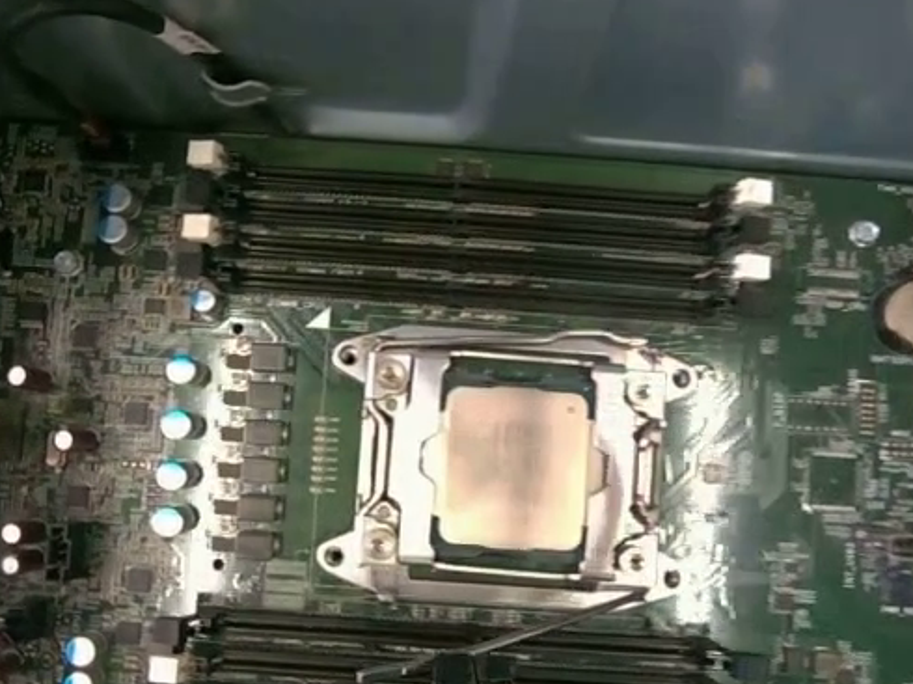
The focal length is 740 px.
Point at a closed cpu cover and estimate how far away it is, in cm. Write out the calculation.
Position in the image: (416, 392)
Edges: (361, 453), (656, 478)
Size in the image = sqrt((656 - 361)^2 + (478 - 453)^2) = 296 px
Physical size ≈ 8.1 cm
Depth = focal length * physical size / size in the image = 740 * 8.1 / 296 = 20.2 cm
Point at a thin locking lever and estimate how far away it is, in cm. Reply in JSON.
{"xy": [558, 623], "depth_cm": 20.2}
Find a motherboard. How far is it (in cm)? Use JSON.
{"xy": [878, 509], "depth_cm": 20.8}
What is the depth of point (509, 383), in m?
0.20
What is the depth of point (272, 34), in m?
0.17
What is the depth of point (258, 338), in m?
0.21
